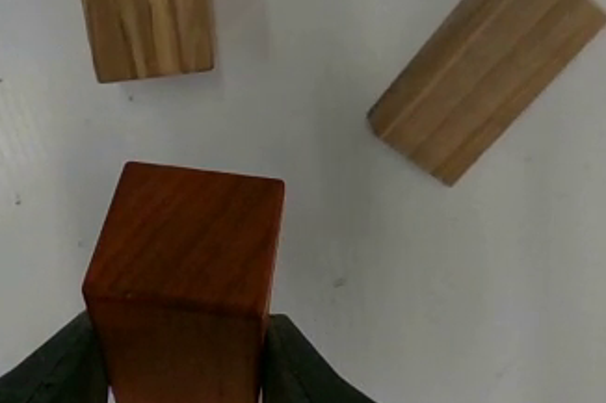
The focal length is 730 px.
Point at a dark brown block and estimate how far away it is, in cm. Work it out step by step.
Location: (183, 266)
Edges: (85, 295), (266, 316)
Apparent size = √((266 - 85)² + (316 - 295)²) = 182 px
Real size ≈ 3.0 cm
Depth = focal length · real size / apparent size = 730 · 3.0 / 182 = 12.0 cm
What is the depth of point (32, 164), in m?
0.22
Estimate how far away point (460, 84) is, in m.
0.19
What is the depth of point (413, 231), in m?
0.23
